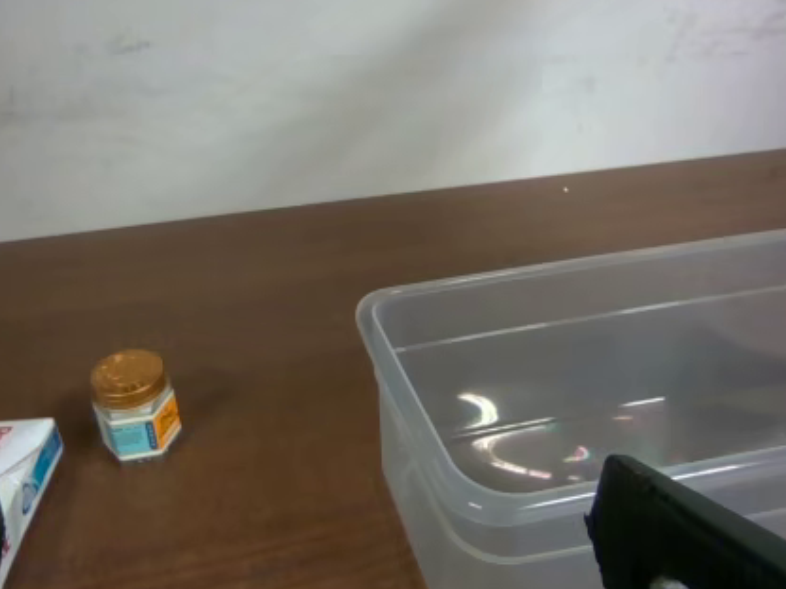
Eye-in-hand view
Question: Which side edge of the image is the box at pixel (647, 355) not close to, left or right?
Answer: left

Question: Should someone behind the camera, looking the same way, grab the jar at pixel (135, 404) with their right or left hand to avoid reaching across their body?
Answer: left

